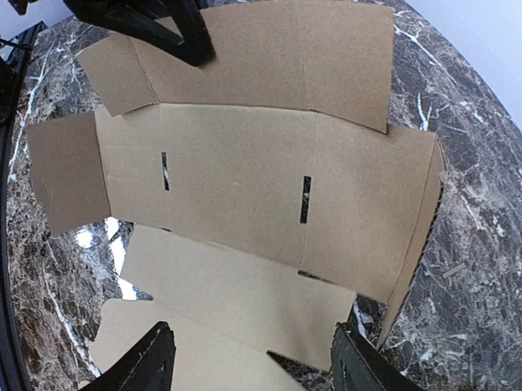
Quick one: lateral offset from the jaws to the paper box at (258, 167), in cm? Format: JSON Use signs: + is left. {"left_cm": -0.2}
The slit at (307, 182), left or right of the fingertips, and how much, in cm? Format: JSON Positive means left. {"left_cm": -2.9}
Report the slit at (307, 182)'s offset above or below the gripper's aim line in the gripper frame. Report lengths in cm. Format: JSON Use signs: + is down. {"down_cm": -2.8}
How far must you still advance to be level with the slit at (307, 182), in cm? Format: JSON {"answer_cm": 7.8}
Find the distance between the paper box at (258, 167) and the camera. Report lengths in cm. Format: JSON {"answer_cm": 16.2}
In the wrist-mounted camera's picture, how far above or below the tool's aim does the paper box at (258, 167) appear, in cm? Format: JSON Positive means down. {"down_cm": -3.2}
